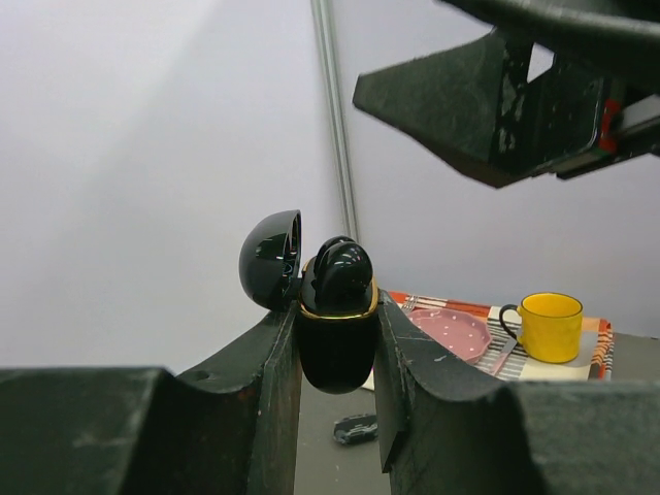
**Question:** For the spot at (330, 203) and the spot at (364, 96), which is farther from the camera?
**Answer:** the spot at (330, 203)

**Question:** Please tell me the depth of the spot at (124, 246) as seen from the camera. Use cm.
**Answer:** 64 cm

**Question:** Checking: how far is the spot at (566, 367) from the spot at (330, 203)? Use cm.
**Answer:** 63 cm

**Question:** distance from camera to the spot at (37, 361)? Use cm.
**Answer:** 56 cm

